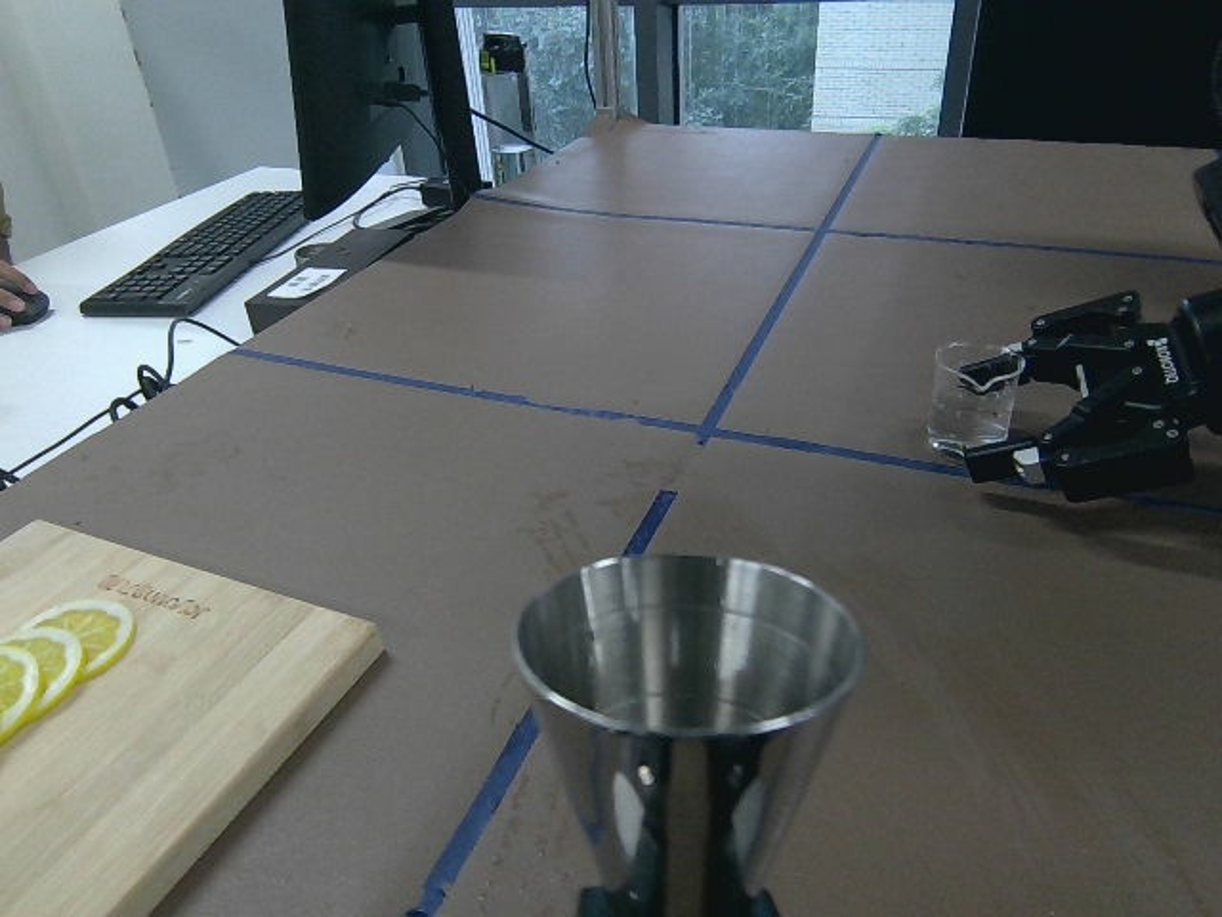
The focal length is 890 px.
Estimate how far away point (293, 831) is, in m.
0.34
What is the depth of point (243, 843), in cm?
34.0
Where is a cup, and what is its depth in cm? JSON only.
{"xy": [974, 405], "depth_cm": 52.1}
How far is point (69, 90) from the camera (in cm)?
206.6
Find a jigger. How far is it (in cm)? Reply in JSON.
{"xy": [690, 679], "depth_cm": 20.5}
